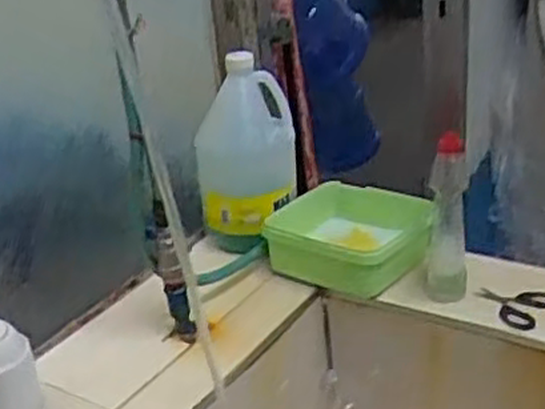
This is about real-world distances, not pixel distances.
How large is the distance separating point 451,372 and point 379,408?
12.8 centimetres

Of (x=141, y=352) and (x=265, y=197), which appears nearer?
(x=141, y=352)

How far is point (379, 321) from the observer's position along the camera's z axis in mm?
1152

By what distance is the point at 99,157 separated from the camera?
1.098 meters

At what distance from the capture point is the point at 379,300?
1156 mm

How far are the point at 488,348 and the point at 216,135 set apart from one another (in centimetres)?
50.8

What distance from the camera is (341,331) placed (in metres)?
1.164

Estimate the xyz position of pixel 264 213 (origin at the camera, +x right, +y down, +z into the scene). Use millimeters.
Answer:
(-13, 15, 1298)

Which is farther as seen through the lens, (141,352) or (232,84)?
(232,84)

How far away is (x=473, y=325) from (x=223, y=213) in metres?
0.427

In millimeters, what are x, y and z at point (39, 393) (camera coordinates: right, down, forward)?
(-280, 227, 951)

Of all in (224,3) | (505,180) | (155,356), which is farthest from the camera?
(505,180)

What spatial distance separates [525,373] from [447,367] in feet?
0.355

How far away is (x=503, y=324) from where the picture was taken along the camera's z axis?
109.5 centimetres

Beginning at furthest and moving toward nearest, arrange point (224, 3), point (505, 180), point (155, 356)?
point (505, 180)
point (224, 3)
point (155, 356)

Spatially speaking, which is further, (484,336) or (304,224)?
(304,224)

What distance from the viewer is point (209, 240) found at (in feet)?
4.438

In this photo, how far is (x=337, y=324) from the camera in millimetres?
1160

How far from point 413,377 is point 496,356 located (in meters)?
0.128

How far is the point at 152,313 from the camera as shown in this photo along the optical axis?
1.172m

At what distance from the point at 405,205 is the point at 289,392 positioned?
0.362 m

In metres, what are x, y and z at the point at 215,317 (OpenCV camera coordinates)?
(-0.081, 0.159, 1.140)

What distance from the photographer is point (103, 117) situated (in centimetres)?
101.5
